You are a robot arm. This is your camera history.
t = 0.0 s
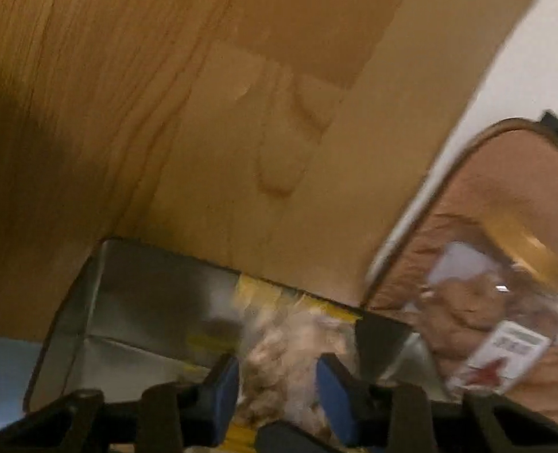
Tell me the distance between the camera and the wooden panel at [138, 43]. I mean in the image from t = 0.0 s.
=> ~20cm.
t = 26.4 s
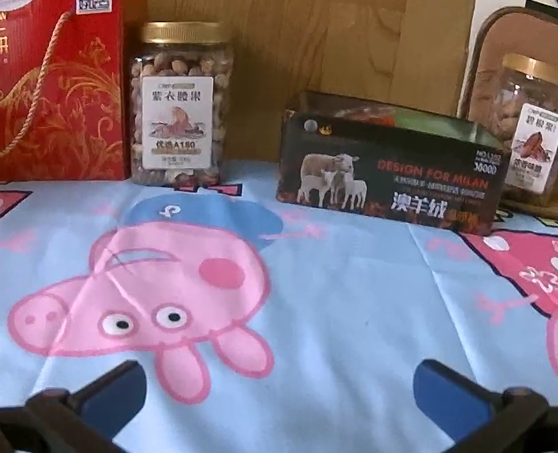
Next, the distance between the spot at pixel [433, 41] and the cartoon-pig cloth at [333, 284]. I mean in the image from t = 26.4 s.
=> ~36cm.
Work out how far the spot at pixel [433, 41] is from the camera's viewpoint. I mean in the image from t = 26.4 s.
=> ~46cm.
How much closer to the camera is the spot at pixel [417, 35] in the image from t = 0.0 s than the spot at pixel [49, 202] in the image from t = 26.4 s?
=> 11cm.
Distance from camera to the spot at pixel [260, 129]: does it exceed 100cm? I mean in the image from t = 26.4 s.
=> No.
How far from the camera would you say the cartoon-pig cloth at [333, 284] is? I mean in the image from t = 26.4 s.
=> ~28cm.
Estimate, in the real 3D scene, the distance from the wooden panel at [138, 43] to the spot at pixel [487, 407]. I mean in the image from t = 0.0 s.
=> ~22cm.
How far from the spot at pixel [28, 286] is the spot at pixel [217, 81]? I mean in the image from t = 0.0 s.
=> ~17cm.
